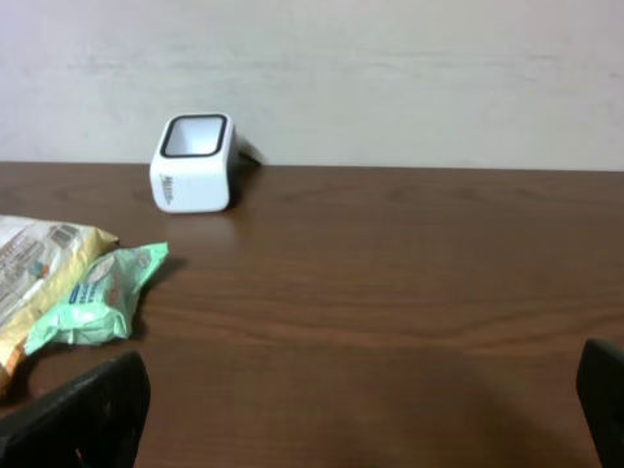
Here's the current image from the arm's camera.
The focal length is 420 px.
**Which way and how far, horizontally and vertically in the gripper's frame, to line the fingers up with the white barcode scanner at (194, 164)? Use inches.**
left: 7.2 and down: 2.2

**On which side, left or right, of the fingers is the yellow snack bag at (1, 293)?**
left

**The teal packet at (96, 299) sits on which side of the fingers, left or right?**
left

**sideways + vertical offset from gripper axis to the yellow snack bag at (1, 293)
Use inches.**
left: 10.4 and down: 3.9

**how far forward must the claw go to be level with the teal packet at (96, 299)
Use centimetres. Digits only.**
19.0

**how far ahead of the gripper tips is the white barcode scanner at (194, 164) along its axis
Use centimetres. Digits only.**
38.6

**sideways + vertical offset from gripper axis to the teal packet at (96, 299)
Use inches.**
left: 7.6 and down: 4.1

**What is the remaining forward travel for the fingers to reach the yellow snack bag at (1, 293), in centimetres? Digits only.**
19.1

